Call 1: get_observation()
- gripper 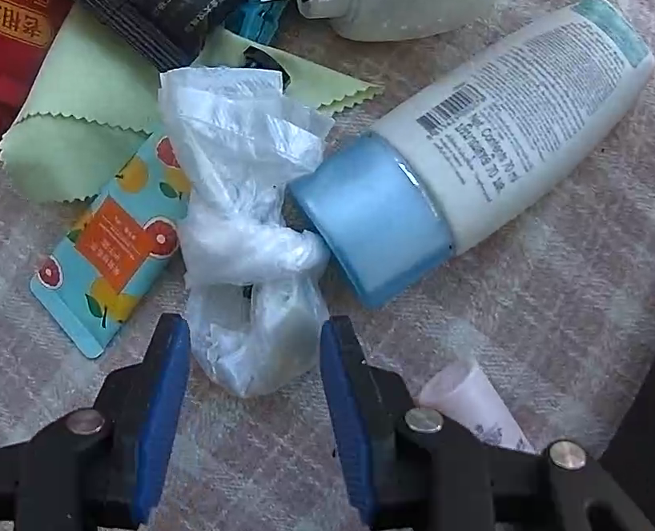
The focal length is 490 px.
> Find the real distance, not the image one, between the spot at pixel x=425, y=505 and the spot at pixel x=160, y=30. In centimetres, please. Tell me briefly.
13.3 centimetres
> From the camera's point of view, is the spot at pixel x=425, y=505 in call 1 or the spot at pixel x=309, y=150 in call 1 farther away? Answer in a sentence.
The spot at pixel x=309, y=150 in call 1 is the farther one.
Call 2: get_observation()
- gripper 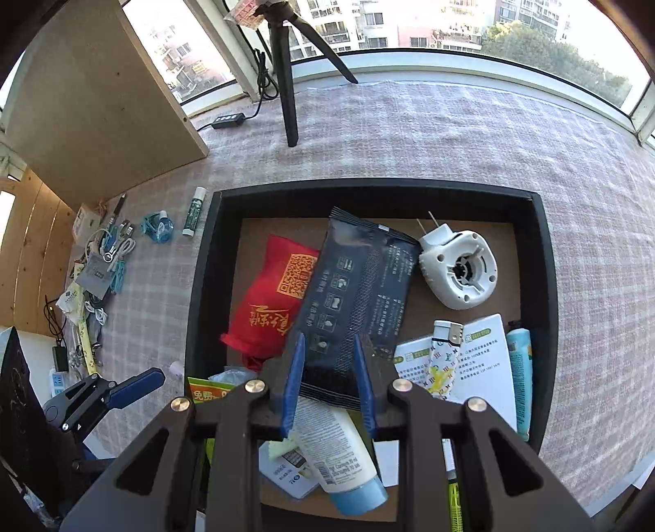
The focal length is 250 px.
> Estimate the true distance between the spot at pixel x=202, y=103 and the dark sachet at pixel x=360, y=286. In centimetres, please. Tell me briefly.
Just about 45.2 centimetres.
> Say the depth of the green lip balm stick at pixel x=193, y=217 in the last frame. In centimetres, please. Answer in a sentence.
That's 28.8 centimetres.
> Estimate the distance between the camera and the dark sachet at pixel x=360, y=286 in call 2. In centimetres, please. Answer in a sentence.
It's roughly 18.0 centimetres from the lens.
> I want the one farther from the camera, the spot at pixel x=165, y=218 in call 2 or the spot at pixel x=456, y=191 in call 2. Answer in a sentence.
My answer is the spot at pixel x=165, y=218 in call 2.
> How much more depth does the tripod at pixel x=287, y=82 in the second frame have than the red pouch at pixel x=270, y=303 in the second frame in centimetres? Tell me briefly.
3.5 centimetres farther.
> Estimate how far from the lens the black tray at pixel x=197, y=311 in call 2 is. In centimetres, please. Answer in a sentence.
That's 20.0 centimetres.
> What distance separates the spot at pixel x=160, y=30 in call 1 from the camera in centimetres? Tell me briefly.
Depth: 12.3 centimetres.
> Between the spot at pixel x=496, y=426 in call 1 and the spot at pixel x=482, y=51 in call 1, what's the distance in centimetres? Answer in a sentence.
That's roughly 11.4 centimetres.
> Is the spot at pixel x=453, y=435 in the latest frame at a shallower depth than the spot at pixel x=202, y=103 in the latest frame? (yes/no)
Yes.
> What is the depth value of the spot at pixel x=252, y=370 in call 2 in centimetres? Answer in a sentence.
I'd say 20.4 centimetres.
